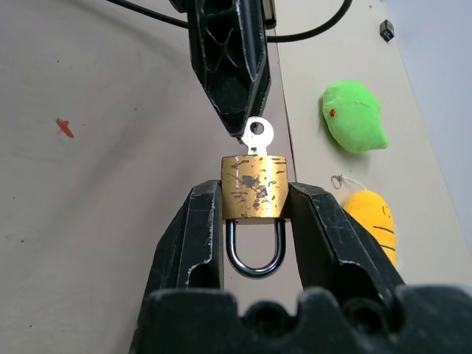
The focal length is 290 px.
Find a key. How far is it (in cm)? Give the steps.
Position in the image: (258, 135)
Edges: (244, 132), (272, 141)
Span in pixels = sqrt((272 - 244)^2 + (141 - 132)^2) = 29 px
Physical span ≈ 1.1 cm
Distance = focal length * physical span / span in pixels = 290 * 1.1 / 29 = 11.0 cm
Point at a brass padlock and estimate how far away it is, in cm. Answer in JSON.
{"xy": [254, 187], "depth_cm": 9.8}
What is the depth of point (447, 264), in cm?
40.7
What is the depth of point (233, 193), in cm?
9.9
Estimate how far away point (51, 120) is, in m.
0.192
